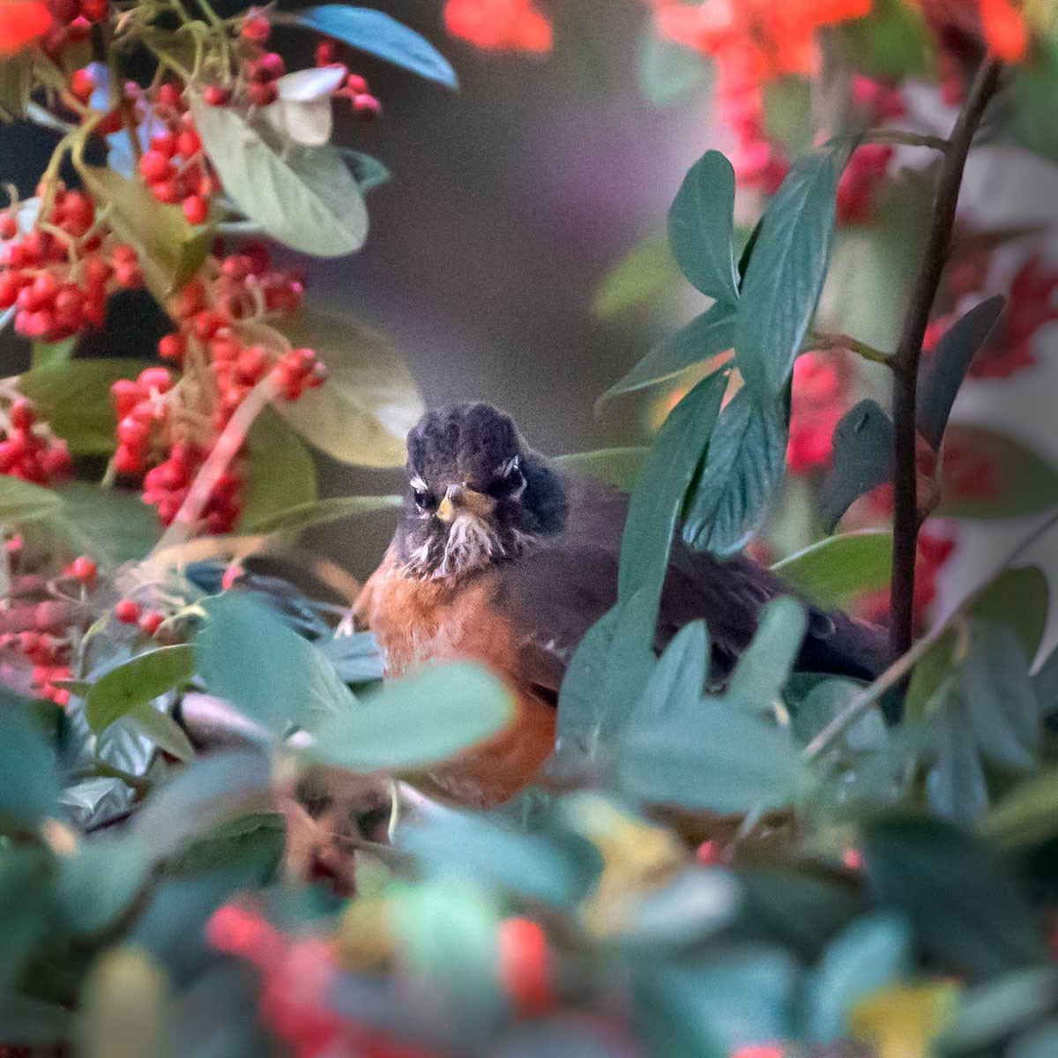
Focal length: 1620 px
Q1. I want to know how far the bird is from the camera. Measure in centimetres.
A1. Roughly 52 centimetres.

